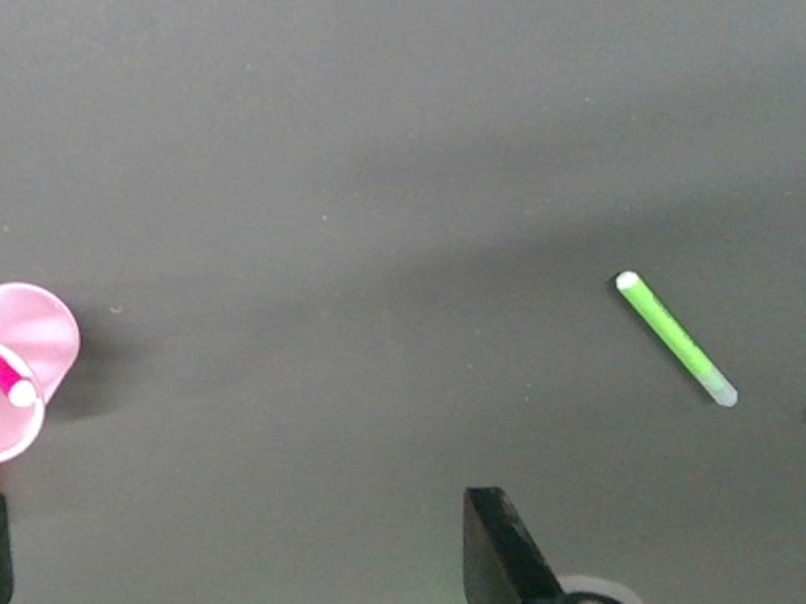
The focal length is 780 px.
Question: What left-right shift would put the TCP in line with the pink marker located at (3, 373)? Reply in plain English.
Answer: My estimate is 0.176 m left.

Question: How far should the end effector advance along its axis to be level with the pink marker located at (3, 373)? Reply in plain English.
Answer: 0.340 m or so.

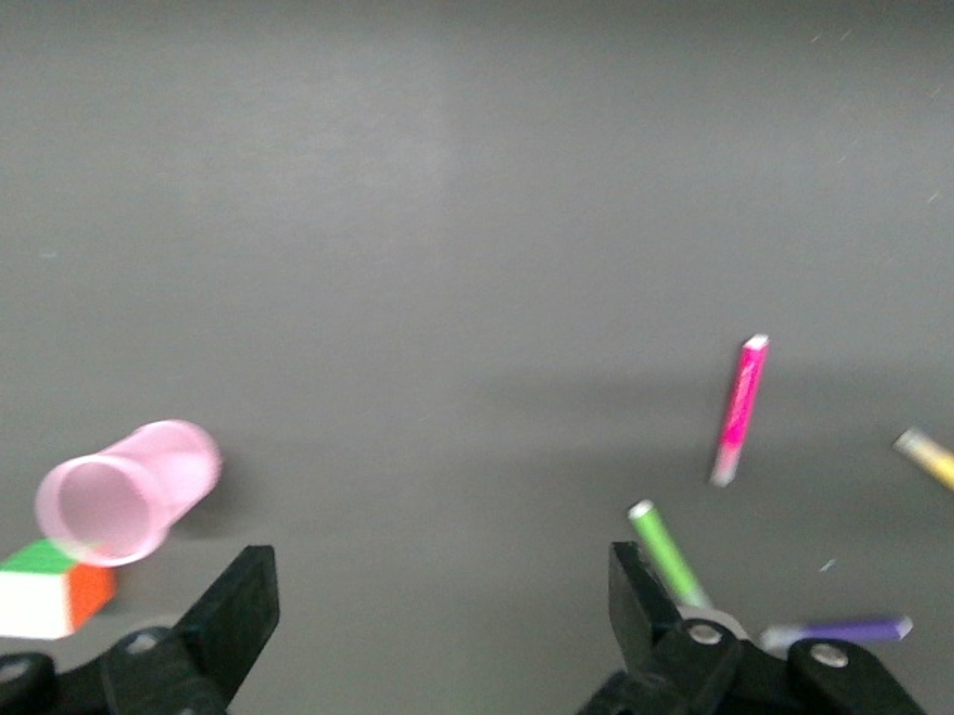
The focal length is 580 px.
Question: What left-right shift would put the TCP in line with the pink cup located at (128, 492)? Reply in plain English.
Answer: My estimate is 0.295 m left.

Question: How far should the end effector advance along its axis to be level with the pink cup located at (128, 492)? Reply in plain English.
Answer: 0.324 m or so.

